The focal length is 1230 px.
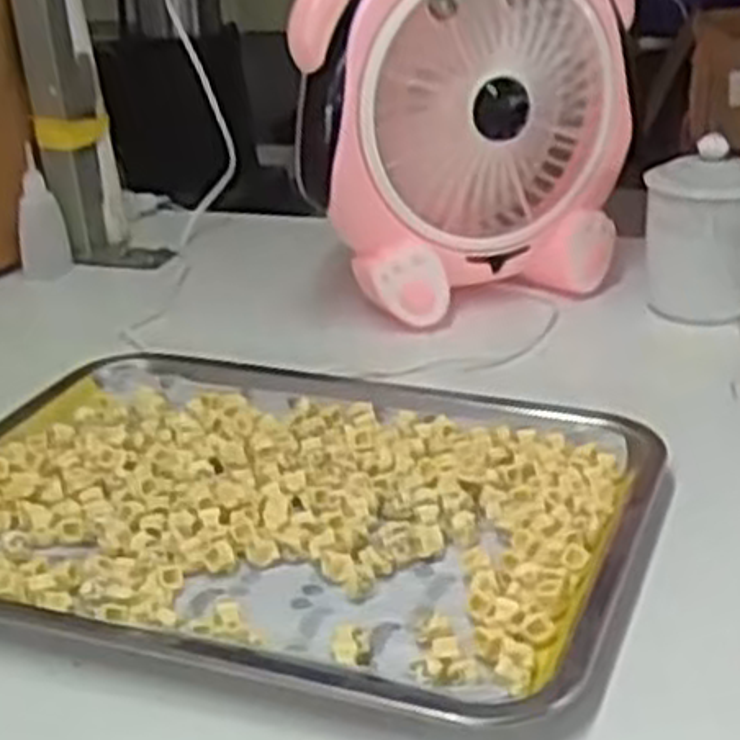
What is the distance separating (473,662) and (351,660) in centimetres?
5.0

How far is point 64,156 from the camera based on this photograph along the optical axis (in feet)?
3.247

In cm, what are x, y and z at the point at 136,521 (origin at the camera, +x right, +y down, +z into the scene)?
(-11.3, 7.3, 59.4)

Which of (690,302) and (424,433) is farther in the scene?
(690,302)

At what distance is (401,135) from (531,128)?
0.104m

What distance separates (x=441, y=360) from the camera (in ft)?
2.594

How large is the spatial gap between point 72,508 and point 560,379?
0.334 m

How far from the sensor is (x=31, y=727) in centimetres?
47.9

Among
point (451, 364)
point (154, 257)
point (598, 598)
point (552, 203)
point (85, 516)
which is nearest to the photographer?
point (598, 598)

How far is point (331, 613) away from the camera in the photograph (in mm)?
535

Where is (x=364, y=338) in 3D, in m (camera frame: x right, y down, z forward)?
(-0.004, -0.021, 0.820)

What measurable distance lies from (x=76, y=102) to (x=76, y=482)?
0.450 meters

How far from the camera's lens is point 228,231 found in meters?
1.072

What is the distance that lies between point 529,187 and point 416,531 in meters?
0.438

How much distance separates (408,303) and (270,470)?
0.819 ft

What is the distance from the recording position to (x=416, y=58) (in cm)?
80.7

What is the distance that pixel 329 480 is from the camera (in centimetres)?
62.0

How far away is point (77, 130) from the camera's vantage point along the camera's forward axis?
98.9cm

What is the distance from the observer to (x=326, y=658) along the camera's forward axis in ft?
1.626

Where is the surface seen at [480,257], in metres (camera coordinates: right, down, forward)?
(0.078, -0.079, 0.863)

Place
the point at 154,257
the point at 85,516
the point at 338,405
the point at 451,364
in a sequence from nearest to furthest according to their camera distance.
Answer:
the point at 85,516
the point at 338,405
the point at 451,364
the point at 154,257

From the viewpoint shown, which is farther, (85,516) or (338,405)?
(338,405)

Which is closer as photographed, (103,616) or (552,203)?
(103,616)
